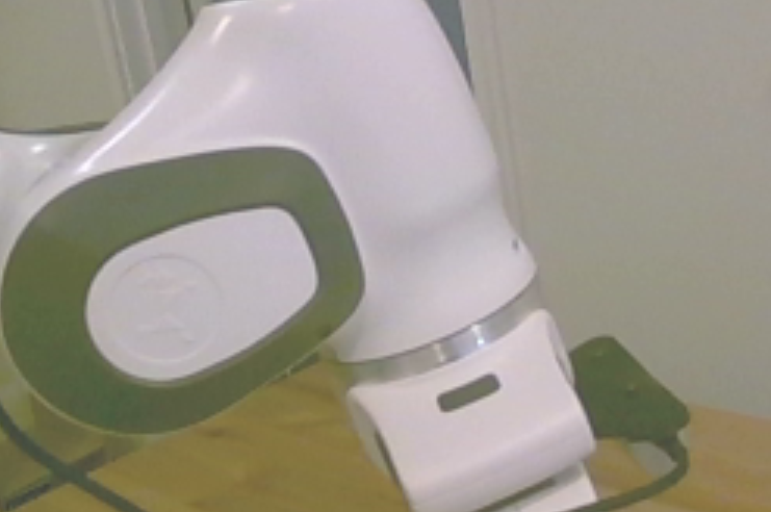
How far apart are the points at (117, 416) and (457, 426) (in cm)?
10.6
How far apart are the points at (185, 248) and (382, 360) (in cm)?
8.6
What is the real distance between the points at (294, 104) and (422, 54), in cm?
4.7
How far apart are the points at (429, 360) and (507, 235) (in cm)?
5.4
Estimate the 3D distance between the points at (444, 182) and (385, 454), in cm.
9.8
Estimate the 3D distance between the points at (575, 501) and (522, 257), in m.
0.094
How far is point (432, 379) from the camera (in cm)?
42.2
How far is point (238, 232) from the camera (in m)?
0.373
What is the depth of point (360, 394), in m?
0.433
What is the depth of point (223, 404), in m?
0.387
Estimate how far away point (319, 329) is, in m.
0.392
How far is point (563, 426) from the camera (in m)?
0.392
